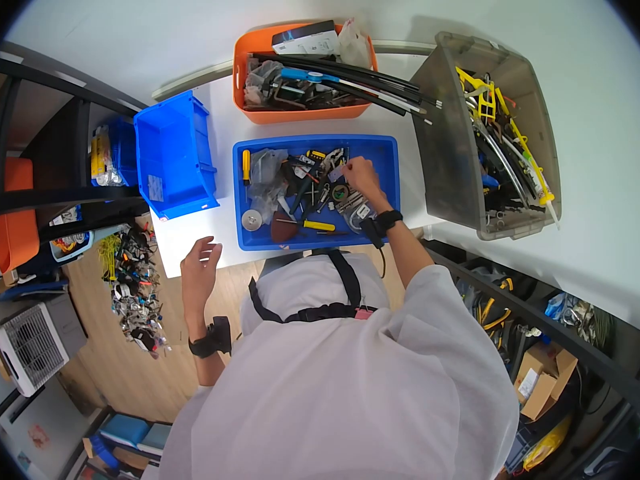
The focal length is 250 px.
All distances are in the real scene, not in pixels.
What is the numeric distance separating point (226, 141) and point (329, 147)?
300mm

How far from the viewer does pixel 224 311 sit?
4.966ft

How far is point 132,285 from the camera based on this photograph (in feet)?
4.356

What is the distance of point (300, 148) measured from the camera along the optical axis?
64.5cm

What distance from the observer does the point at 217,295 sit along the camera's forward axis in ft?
4.913

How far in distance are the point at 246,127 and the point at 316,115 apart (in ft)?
0.663

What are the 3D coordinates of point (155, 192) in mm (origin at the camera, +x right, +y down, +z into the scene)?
(-472, -137, 583)

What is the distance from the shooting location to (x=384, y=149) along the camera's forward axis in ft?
2.065

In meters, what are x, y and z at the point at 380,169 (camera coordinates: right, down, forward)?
(0.171, -0.201, 0.662)

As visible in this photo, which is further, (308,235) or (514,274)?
(514,274)

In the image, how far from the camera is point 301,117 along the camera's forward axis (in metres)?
0.595

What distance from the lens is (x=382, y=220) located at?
1.651 ft

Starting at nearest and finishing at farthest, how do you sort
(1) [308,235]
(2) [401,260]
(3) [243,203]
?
(2) [401,260], (3) [243,203], (1) [308,235]

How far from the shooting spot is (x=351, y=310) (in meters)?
0.438

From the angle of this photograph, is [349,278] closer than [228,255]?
Yes

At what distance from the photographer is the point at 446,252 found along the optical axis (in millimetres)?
1379

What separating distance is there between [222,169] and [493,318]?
1312 mm

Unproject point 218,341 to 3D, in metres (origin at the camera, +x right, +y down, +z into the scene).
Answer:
(-0.181, 0.181, 0.388)

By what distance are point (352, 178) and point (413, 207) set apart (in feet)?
1.009

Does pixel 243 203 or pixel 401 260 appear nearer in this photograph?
pixel 401 260

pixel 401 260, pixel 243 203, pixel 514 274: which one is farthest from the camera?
pixel 514 274

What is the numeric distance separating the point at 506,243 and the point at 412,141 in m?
0.525

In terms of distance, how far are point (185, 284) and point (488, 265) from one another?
117.6 cm
